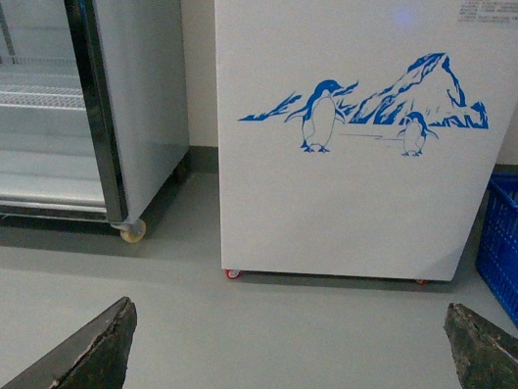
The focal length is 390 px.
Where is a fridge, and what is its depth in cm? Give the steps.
Pixel: (353, 139)
Opposite edges: (218, 136), (503, 136)
Apparent size = 503 − 218 = 285 px
Actual size ≈ 48.1 cm
Distance = focal length × actual size / apparent size = 390 × 48.1 / 285 = 65.8 cm
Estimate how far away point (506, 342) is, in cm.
8.1
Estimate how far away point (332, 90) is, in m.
0.630
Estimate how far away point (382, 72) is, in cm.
60.8
